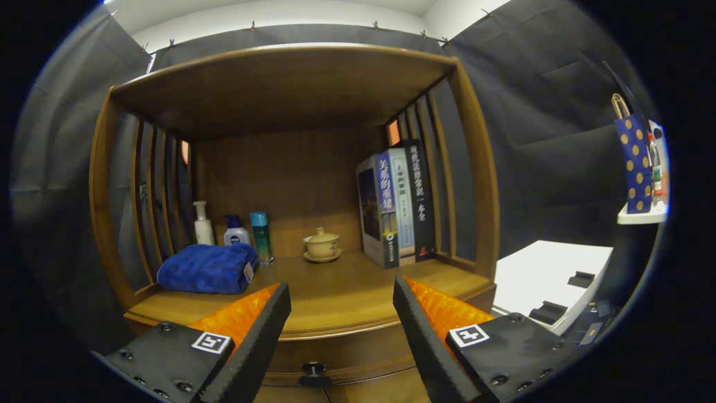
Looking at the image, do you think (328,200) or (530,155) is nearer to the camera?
(328,200)

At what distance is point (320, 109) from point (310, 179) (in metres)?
0.213

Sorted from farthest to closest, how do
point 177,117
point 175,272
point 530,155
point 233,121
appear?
point 530,155 > point 233,121 > point 177,117 > point 175,272

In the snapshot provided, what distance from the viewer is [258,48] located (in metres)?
0.203

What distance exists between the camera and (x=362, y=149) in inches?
24.18

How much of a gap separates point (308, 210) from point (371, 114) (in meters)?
0.319

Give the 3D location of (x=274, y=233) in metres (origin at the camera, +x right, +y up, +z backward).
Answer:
(-0.211, -0.097, -0.550)

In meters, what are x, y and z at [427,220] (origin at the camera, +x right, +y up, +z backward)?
(0.138, -0.044, -0.436)

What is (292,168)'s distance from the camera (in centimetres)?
56.7

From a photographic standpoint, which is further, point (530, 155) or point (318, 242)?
point (530, 155)

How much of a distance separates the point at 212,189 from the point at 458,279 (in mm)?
602

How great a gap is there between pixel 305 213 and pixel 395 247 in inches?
10.33

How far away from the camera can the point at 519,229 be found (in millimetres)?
995

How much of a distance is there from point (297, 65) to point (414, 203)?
13.39 inches

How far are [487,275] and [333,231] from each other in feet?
1.311

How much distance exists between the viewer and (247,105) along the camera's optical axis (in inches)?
14.11

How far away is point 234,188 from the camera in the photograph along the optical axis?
52.7cm

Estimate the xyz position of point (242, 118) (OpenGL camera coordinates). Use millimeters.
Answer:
(-247, 206, -417)

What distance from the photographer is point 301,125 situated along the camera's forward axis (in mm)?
535

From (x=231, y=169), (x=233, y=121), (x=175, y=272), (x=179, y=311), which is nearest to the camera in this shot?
(x=179, y=311)

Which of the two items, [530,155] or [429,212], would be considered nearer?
[429,212]

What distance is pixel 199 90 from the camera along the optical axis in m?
0.252

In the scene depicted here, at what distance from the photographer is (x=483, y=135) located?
271mm
